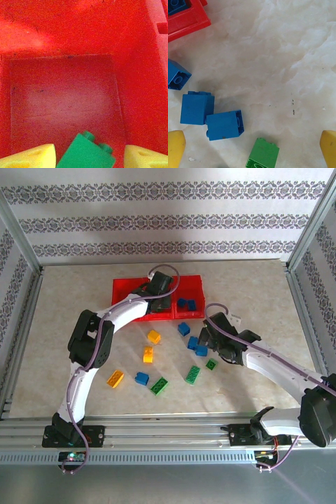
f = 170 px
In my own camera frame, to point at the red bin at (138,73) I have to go up.
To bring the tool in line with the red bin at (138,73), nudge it right.
